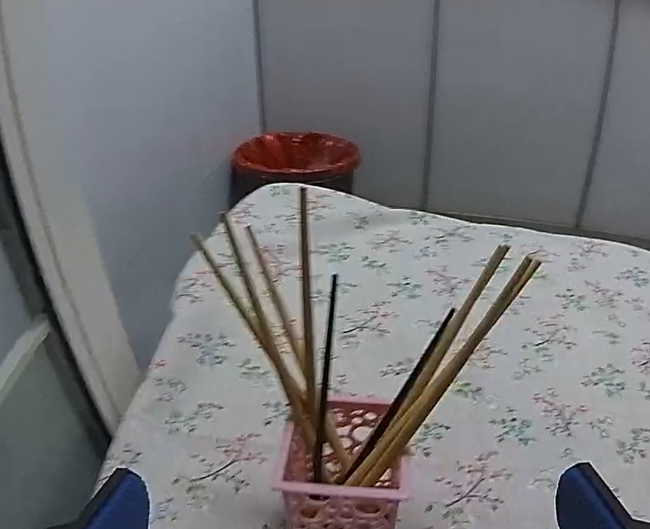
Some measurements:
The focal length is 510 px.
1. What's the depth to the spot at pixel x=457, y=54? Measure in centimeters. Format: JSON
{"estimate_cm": 103}
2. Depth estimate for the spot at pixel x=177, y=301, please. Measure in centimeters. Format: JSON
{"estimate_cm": 52}
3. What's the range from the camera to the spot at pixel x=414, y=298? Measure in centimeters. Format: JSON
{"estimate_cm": 56}
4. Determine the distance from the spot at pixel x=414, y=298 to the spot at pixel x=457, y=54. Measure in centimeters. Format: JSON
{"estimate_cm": 71}
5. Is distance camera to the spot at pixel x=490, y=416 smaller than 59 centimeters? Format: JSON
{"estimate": true}
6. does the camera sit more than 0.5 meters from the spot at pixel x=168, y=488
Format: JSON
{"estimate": false}
